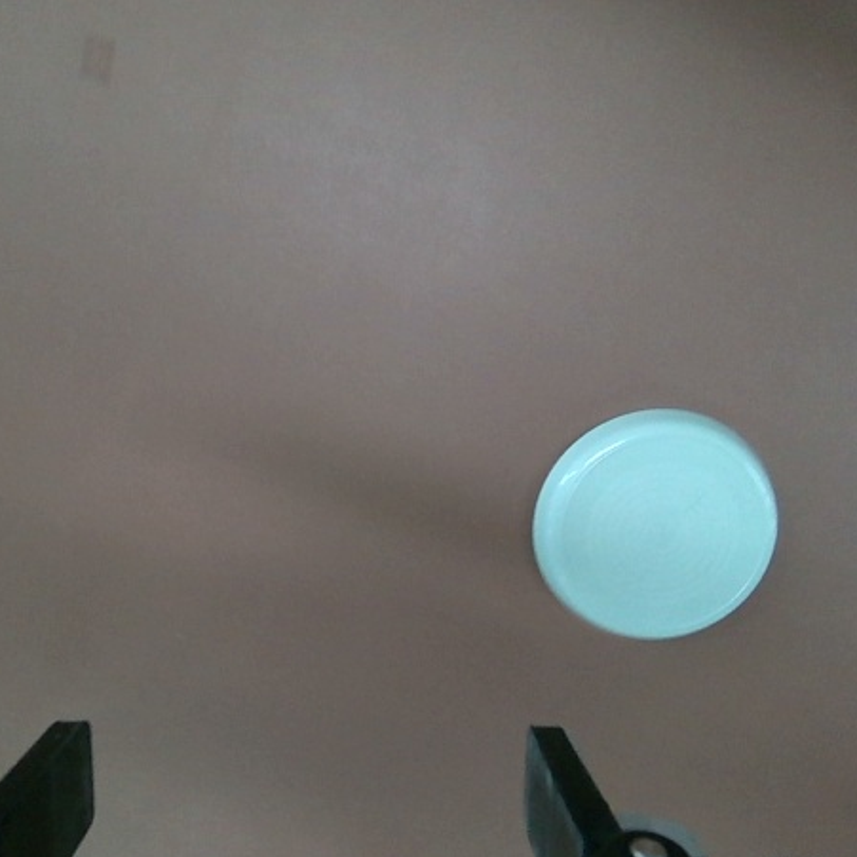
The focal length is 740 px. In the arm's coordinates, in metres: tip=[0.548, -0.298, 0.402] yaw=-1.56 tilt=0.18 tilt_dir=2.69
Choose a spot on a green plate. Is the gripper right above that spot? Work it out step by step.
Green plate: at (656, 519)
Going straight down, the gripper lands at: (385, 412)
Error right in the image ≈ 0.201 m
Error up in the image ≈ -0.080 m
Image right, in the arm's axes = (cos(yaw), sin(yaw)) = (cos(-1.56), sin(-1.56)) = (0.011, -1.000)
Image up, in the arm's axes = (-sin(yaw), cos(yaw)) = (1.000, 0.011)
Move = error right × image right + error up × image up = 0.201 × (0.011, -1.000) + (-0.080) × (1.000, 0.011) = (-0.078, -0.202) m
Goal = tip + move = (0.548, -0.298) + (-0.078, -0.202) = (0.470, -0.500) m
Length of the move = √((-0.078)² + (-0.202)²) = 0.217 m
Lined up (within 0.02 m)? 0.217 ≥ 0.02, so no
